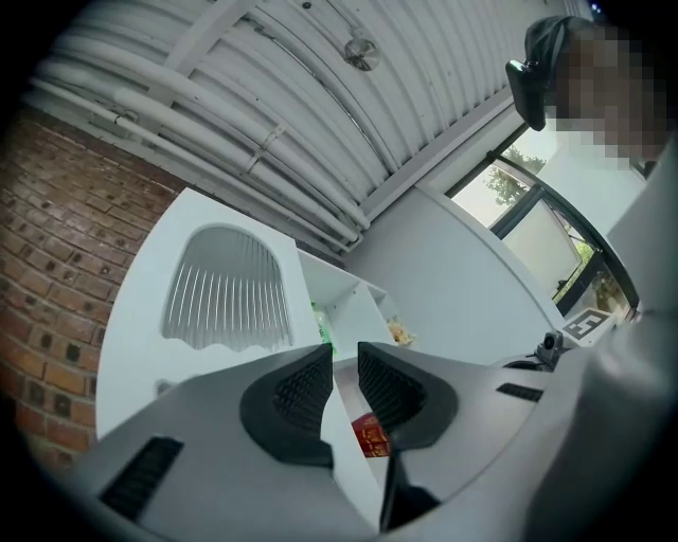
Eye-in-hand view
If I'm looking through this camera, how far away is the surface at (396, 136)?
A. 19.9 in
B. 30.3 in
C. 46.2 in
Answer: C
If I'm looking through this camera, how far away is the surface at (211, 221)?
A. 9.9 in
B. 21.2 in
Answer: A
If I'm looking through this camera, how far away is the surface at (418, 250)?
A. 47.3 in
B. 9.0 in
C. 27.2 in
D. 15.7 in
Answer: A
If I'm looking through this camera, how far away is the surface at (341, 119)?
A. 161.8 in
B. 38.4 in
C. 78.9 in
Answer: B
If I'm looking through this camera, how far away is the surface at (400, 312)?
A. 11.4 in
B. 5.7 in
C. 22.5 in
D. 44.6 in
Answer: D
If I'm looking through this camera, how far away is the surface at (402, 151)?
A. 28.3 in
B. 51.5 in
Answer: B
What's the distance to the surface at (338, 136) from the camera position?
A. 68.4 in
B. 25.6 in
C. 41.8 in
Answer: C
